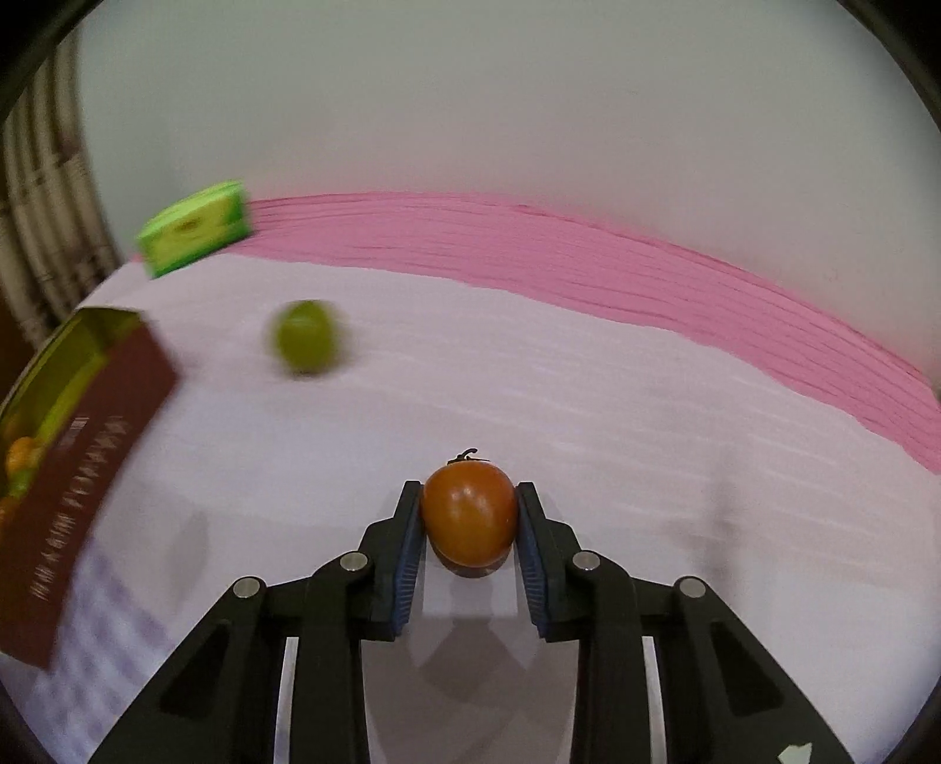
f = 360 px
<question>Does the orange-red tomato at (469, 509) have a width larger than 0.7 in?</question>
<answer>yep</answer>
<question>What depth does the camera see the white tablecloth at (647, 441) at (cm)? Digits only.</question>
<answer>14</answer>
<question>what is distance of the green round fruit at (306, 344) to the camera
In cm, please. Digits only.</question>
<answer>15</answer>
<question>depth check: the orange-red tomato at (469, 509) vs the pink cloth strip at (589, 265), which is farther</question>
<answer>pink cloth strip</answer>
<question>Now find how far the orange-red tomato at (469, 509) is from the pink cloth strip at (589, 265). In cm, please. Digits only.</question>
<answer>21</answer>
